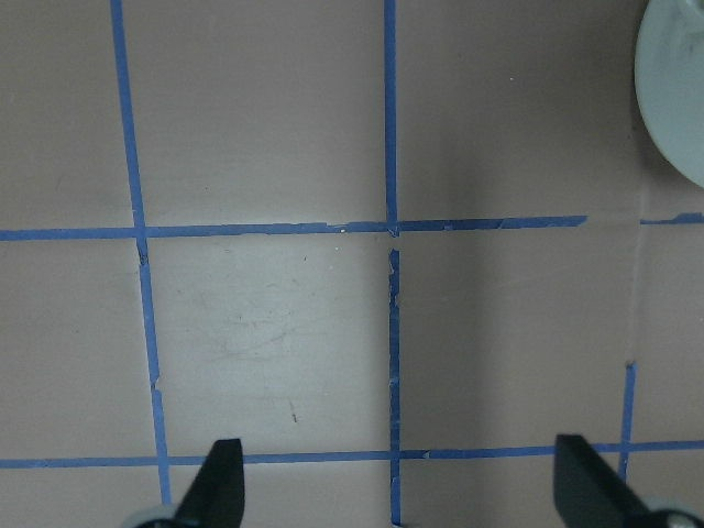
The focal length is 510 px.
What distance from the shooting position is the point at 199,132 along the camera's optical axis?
47.4 cm

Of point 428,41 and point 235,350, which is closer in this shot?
point 428,41

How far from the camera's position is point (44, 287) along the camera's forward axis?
50.1 centimetres

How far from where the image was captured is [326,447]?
1.764 feet

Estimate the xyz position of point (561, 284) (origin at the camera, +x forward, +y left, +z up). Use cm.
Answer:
(50.5, -20.4, -1.8)

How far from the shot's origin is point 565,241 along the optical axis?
1.629 ft

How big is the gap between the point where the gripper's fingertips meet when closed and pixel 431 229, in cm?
35.2

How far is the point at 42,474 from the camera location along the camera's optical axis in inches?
21.30

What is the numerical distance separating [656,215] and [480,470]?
0.315m

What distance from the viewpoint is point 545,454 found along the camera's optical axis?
541mm

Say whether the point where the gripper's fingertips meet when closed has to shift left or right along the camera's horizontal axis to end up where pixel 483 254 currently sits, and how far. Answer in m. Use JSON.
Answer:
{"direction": "right", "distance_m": 0.113}

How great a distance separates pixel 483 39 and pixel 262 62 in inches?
7.90

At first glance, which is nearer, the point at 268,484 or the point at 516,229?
the point at 516,229

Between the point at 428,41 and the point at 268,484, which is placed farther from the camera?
the point at 268,484

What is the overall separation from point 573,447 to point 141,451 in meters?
0.513

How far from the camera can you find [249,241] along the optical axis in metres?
0.493

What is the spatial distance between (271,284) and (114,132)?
202mm

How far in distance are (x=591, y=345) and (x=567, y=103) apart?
24.0cm

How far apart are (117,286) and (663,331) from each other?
1.799ft

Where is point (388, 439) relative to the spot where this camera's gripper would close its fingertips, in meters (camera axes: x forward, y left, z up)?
(0.377, -0.023, -0.125)

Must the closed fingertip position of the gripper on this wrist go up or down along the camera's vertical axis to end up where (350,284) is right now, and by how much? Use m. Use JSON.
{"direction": "up", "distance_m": 0.039}

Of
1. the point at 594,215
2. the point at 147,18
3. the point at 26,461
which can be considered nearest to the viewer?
the point at 147,18

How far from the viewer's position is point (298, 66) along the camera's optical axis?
0.463 meters

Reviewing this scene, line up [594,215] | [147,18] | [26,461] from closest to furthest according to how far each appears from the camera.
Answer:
1. [147,18]
2. [594,215]
3. [26,461]

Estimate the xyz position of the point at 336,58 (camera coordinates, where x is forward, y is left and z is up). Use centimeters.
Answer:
(46.2, 1.7, 18.8)

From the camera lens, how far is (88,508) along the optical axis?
549mm

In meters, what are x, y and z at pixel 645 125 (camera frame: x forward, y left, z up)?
(0.476, -0.271, 0.131)
